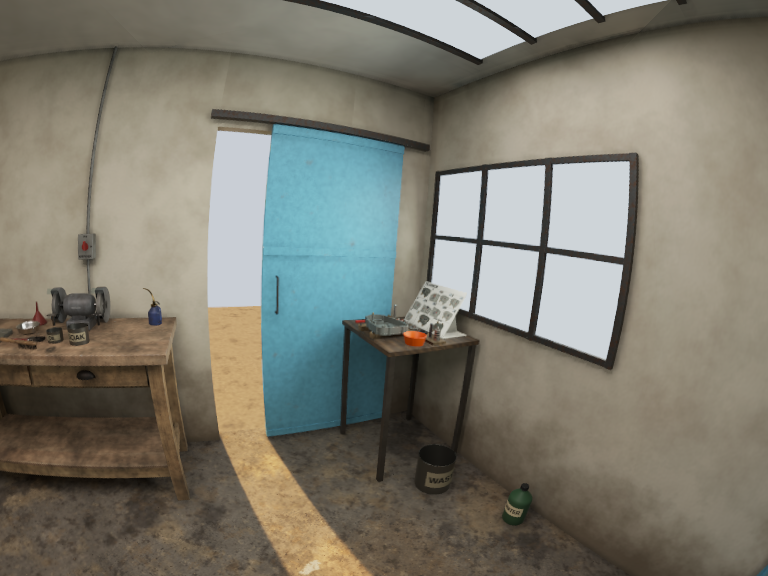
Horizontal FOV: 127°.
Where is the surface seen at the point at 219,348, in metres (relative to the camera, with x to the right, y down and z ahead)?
(-1.908, 0.702, 3.678)

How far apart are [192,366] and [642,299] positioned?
2395 millimetres

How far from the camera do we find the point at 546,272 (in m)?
1.596

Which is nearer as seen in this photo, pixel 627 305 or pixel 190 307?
pixel 627 305

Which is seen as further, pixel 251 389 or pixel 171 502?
pixel 251 389

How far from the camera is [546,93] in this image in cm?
149.4

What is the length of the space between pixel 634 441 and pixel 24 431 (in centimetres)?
322.5

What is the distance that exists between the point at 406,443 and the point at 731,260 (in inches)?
86.12

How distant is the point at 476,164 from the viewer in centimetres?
201.1

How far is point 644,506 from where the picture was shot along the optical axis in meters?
1.011

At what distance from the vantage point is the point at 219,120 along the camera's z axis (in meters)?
1.697

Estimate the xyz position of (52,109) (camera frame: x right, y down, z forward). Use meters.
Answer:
(-1.915, -1.031, 1.149)

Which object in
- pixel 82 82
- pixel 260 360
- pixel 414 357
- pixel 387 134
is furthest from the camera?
pixel 260 360

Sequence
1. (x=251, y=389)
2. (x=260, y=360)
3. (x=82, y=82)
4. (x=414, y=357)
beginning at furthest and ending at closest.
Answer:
(x=260, y=360) > (x=251, y=389) > (x=414, y=357) > (x=82, y=82)

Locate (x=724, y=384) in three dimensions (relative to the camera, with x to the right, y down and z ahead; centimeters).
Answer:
(126.0, 35.7, 80.5)

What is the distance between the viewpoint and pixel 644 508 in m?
1.008

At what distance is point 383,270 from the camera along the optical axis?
2.371 m

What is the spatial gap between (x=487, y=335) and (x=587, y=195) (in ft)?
3.231

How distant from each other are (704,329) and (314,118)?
2.303 metres

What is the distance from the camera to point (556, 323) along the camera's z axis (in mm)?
1543

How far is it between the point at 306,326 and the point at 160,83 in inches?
70.05

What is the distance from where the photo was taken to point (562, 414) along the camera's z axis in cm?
148.6

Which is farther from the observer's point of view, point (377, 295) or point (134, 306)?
point (377, 295)
